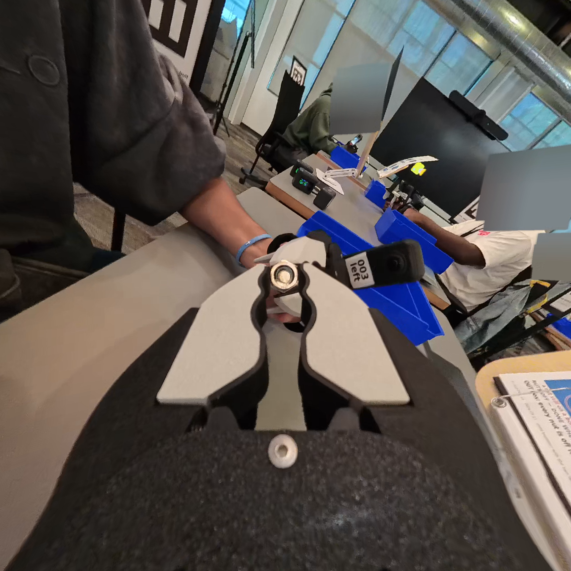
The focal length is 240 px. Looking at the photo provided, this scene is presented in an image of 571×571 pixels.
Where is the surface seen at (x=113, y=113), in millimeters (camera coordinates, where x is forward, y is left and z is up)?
(286, 205, 205)

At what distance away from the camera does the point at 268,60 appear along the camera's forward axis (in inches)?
163.35

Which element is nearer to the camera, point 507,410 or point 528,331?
point 507,410

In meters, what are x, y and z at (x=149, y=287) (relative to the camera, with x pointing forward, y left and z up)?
(0.300, 0.170, -0.002)

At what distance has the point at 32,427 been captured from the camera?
17.1 centimetres

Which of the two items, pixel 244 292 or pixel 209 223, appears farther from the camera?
pixel 209 223

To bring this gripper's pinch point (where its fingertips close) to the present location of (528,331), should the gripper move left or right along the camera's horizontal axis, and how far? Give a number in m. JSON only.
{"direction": "right", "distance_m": 0.953}

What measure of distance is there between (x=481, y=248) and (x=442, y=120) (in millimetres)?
3102

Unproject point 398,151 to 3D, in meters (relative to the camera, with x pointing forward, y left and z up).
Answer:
(3.374, -1.585, 1.891)

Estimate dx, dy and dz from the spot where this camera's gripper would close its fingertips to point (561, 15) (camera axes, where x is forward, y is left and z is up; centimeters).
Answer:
(279.2, -337.7, 329.4)

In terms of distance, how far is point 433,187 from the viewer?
11.520 ft

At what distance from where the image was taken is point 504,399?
0.267 m

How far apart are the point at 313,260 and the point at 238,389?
0.156 m

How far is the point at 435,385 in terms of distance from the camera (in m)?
0.067

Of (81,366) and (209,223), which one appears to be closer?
(81,366)

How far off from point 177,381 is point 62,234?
40.9 centimetres

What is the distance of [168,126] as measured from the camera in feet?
1.049

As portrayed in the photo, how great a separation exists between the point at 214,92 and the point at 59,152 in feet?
15.580

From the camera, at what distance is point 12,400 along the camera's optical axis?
17.5 cm

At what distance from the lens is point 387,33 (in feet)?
12.148

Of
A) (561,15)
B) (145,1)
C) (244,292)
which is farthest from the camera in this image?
(561,15)

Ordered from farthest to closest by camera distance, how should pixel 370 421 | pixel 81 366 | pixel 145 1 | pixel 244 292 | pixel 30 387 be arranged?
pixel 145 1
pixel 81 366
pixel 30 387
pixel 244 292
pixel 370 421

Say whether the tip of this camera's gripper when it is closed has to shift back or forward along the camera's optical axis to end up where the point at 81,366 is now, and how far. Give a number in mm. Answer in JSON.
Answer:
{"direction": "forward", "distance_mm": 66}

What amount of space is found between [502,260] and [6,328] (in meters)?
1.416

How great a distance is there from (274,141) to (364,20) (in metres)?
3.412

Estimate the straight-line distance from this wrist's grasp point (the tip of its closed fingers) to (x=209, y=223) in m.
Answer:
0.297

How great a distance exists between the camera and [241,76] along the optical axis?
13.410 ft
